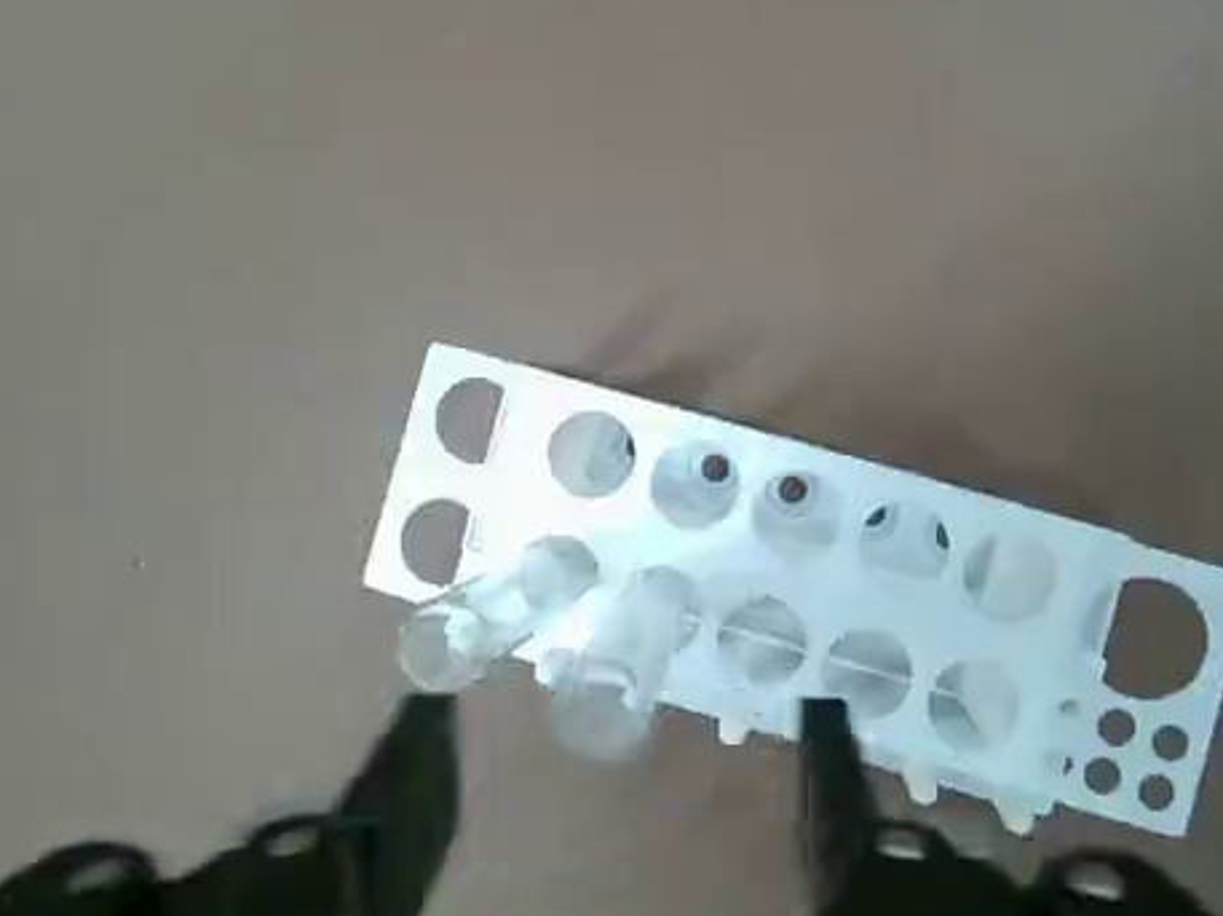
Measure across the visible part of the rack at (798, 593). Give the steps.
True span ≈ 22.1 cm
Edge pixels: (392, 484), (1214, 724)
Span in pixels = √((1214 − 392)² + (724 − 484)²) = 856 px
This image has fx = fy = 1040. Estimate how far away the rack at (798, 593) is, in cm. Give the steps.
Depth = focal length × true span ÷ span in pixels = 1040 × 22.1 ÷ 856 = 26.9 cm
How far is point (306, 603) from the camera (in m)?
0.380
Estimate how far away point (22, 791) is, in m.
0.388
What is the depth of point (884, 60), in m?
0.366
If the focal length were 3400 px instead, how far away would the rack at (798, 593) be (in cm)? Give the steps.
Depth = focal length × true span ÷ span in pixels = 3400 × 22.1 ÷ 856 = 87.8 cm
